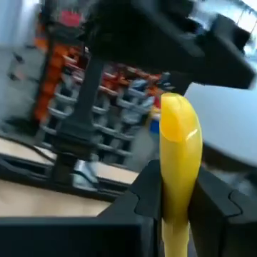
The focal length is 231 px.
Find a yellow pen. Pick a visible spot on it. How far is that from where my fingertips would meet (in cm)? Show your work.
Where the fingertips would meet: pixel (171, 168), depth ≈ 10.9 cm
Yellow pen: pixel (176, 135), depth ≈ 7.7 cm
Forward = object depth - fingertip depth = 7.7 - 10.9 = -3.2 cm
Right of the fingertips ≈ -0.1 cm
Down from the fingertips ≈ -1.6 cm
Total distance = √(forward² + right² + down²) = √((-3.2)² + (-0.1)² + (-1.6)²) = 3.6 cm
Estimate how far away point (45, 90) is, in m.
2.226
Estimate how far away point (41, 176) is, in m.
0.502
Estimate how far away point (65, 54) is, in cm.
207.2
